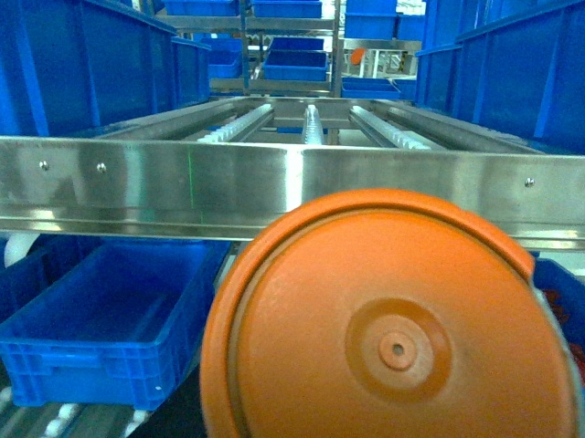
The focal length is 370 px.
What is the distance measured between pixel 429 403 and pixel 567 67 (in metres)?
0.486

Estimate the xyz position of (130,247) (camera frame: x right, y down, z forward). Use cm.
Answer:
(-46.7, 5.8, 101.2)

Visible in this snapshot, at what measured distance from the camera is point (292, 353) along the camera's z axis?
0.082m

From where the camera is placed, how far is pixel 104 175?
0.357 m

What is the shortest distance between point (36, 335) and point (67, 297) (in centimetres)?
11.3

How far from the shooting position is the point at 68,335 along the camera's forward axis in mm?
860

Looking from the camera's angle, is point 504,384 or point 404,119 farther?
point 404,119

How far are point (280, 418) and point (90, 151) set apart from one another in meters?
0.353

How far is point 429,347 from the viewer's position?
8.1 centimetres

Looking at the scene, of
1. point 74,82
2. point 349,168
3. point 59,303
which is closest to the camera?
point 349,168

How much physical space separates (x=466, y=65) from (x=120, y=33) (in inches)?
23.46

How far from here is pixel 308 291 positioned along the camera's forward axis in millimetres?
87

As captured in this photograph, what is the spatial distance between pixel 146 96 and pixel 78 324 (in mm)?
605

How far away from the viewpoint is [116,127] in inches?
17.25

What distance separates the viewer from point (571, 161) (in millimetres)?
338

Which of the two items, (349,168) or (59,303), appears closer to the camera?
(349,168)

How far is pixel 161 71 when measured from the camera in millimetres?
692

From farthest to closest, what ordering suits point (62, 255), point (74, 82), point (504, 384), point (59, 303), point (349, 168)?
point (62, 255) → point (59, 303) → point (74, 82) → point (349, 168) → point (504, 384)

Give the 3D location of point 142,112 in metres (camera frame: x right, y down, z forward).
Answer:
(-0.267, -0.195, 0.622)

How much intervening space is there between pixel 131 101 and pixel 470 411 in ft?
2.076

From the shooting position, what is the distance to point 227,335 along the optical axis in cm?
8.2

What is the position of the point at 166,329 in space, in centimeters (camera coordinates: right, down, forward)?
(-24.6, 19.2, 68.0)

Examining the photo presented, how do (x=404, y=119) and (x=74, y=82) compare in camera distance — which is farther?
(x=404, y=119)
